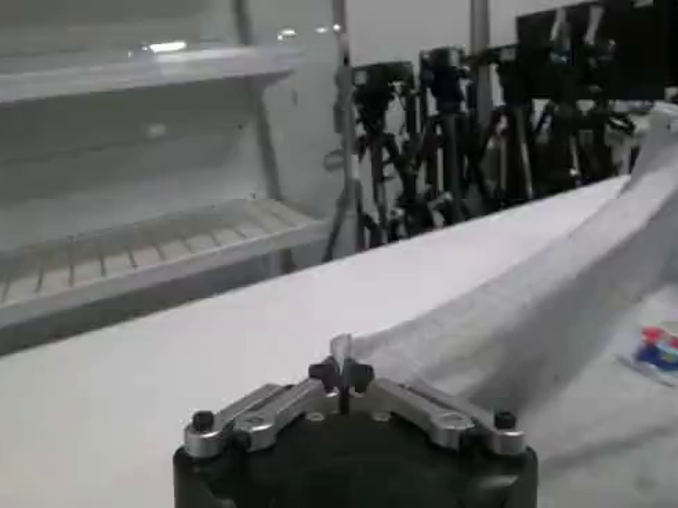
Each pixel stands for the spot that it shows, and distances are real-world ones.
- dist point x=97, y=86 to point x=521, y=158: 119.3 centimetres
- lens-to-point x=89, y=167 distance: 109.0 centimetres
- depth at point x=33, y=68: 100.8 centimetres
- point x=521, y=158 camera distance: 144.5 centimetres
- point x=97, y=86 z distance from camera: 76.2 centimetres
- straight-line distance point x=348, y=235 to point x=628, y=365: 68.6 centimetres
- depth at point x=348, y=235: 99.7 centimetres
